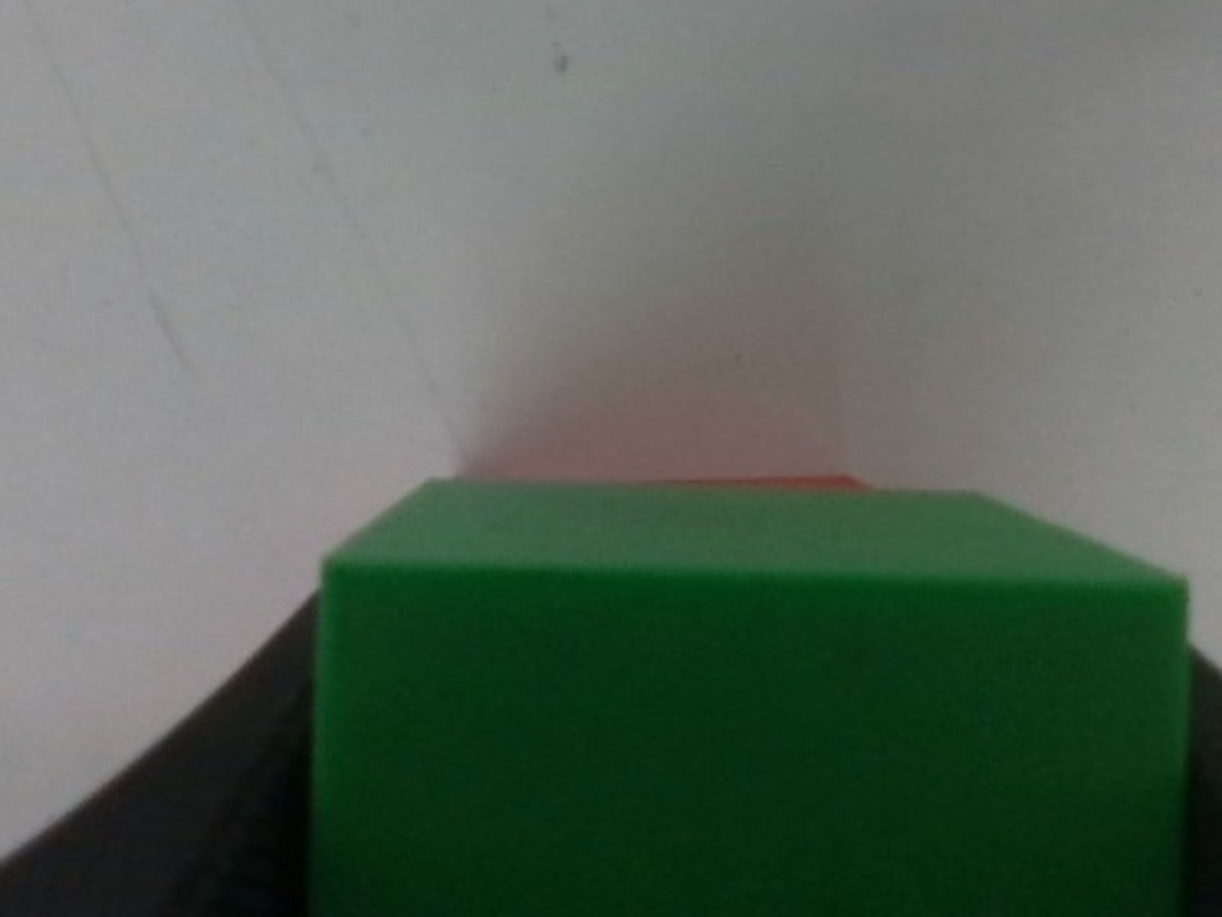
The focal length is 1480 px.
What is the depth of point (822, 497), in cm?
16.7
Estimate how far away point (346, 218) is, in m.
0.18
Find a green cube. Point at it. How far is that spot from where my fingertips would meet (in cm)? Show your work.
Where the fingertips would meet: at (708, 718), depth: about 11.9 cm
Green cube: at (701, 701), depth: about 9.3 cm
Ahead = object depth - fingertip depth = 9.3 - 11.9 = -2.6 cm
Right of the fingertips: about -0.2 cm
Down from the fingertips: about -0.8 cm
Straight-line distance = sqrt(ahead^2 + right^2 + down^2) = sqrt((-2.6)^2 + (-0.2)^2 + (-0.8)^2) = 2.7 cm
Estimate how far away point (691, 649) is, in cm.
9.3
